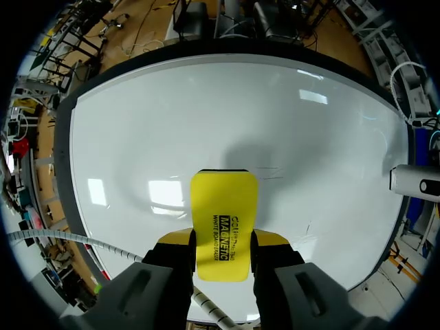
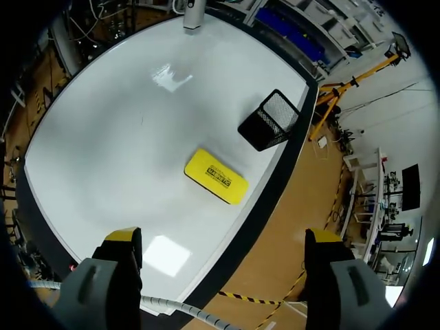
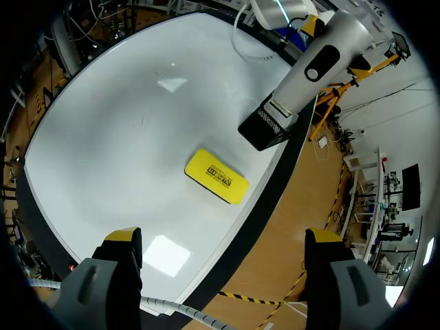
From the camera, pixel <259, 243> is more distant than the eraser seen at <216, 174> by 88.1 cm.
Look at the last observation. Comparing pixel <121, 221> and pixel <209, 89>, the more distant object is pixel <209, 89>.
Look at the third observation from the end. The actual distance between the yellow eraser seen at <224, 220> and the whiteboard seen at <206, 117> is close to 11.9 cm.
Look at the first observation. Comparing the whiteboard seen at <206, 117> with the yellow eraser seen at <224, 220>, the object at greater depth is the whiteboard.
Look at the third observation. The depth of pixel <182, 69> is 27.9 cm.
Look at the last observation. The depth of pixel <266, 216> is 29.0 cm.
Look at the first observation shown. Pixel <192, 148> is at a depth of 16.8 cm.
